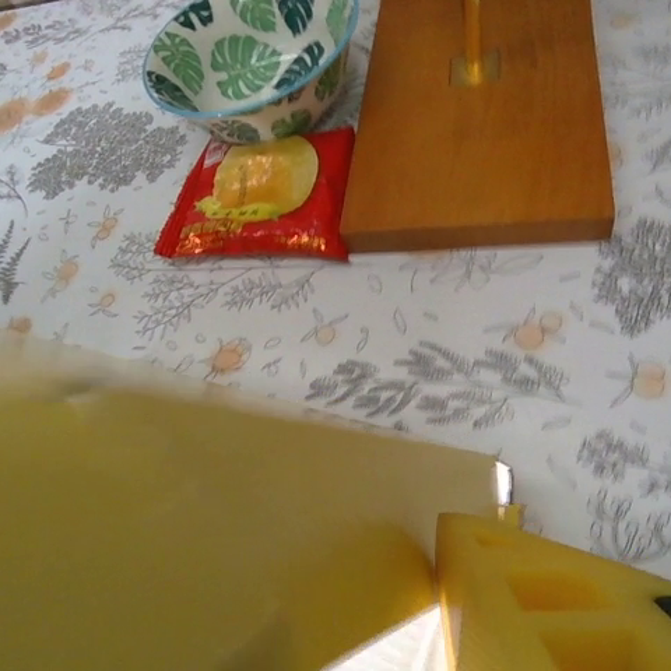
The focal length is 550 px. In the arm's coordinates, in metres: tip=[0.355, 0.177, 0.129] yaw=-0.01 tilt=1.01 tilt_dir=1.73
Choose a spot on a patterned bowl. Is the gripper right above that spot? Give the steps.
Patterned bowl: at (248, 69)
Going straight down, the gripper lands at: (449, 605)
Error right in the image ≈ -0.092 m
Error up in the image ≈ 0.303 m
Image right, in the arm's axes = (cos(yaw), sin(yaw)) = (cos(-0.01), sin(-0.01)) = (1.000, -0.010)
Image up, in the arm's axes = (-sin(yaw), cos(yaw)) = (0.010, 1.000)
Move = error right × image right + error up × image up = -0.092 × (1.000, -0.010) + 0.303 × (0.010, 1.000) = (-0.089, 0.304) m
Target = tip + move = (0.355, 0.177) + (-0.089, 0.304) = (0.266, 0.481) m
Length of the move = √((-0.089)² + 0.304²) = 0.317 m
Lined up (within 0.02 m)? 0.317 ≥ 0.02, so no
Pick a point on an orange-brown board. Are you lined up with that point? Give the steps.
Orange-brown board: at (499, 161)
Going straight down, the gripper lands at: (449, 605)
Error right in the image ≈ 0.044 m
Error up in the image ≈ 0.181 m
Image right, in the arm's axes = (cos(yaw), sin(yaw)) = (cos(-0.01), sin(-0.01)) = (1.000, -0.010)
Image up, in the arm's axes = (-sin(yaw), cos(yaw)) = (0.010, 1.000)
Move = error right × image right + error up × image up = 0.044 × (1.000, -0.010) + 0.181 × (0.010, 1.000) = (0.046, 0.181) m
Target = tip + move = (0.355, 0.177) + (0.046, 0.181) = (0.401, 0.358) m
Length of the move = √(0.046² + 0.181²) = 0.187 m
Lined up (within 0.02 m)? 0.187 ≥ 0.02, so no
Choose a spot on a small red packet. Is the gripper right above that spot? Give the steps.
Small red packet: at (266, 199)
Going straight down, the gripper lands at: (449, 605)
Error right in the image ≈ -0.073 m
Error up in the image ≈ 0.190 m
Image right, in the arm's axes = (cos(yaw), sin(yaw)) = (cos(-0.01), sin(-0.01)) = (1.000, -0.010)
Image up, in the arm's axes = (-sin(yaw), cos(yaw)) = (0.010, 1.000)
Move = error right × image right + error up × image up = -0.073 × (1.000, -0.010) + 0.190 × (0.010, 1.000) = (-0.071, 0.191) m
Target = tip + move = (0.355, 0.177) + (-0.071, 0.191) = (0.284, 0.368) m
Length of the move = √((-0.071)² + 0.191²) = 0.204 m
Lined up (within 0.02 m)? 0.204 ≥ 0.02, so no
